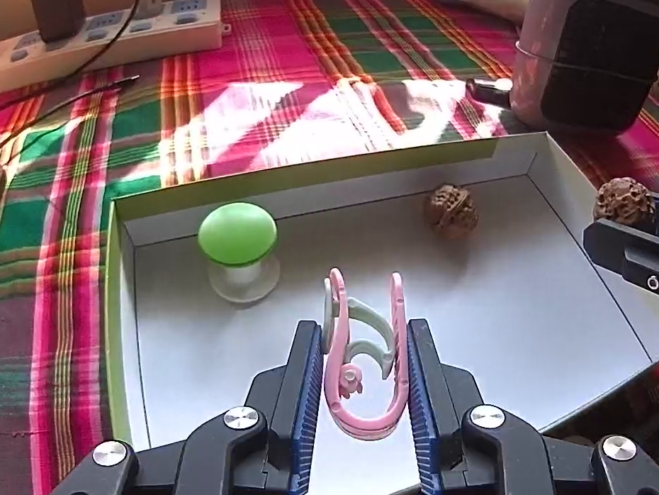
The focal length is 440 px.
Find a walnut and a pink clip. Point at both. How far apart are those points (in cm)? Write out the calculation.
Walnut: at (452, 210), depth: about 20.7 cm
Pink clip: at (339, 355), depth: about 10.7 cm
Difference in the image plane: about 6.3 cm
Depth difference = 20.7 - 10.7 = 10.0 cm
Straight-line distance = sqrt(difference in the image plane^2 + depth difference^2) = sqrt(6.3^2 + 10.0^2) = 11.8 cm
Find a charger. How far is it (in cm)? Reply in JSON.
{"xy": [57, 3], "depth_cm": 27.1}
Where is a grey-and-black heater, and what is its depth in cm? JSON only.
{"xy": [592, 42], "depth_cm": 24.2}
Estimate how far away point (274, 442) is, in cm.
7.2
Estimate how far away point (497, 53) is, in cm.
39.1
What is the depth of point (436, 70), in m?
0.350
